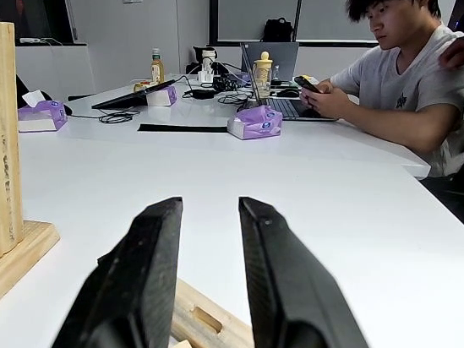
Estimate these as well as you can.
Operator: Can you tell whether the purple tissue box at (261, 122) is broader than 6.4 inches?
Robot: no
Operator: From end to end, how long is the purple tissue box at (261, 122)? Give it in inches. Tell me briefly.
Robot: 5.4 inches, roughly.
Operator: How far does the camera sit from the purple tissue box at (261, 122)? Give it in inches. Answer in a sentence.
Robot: Its depth is about 24.7 inches.
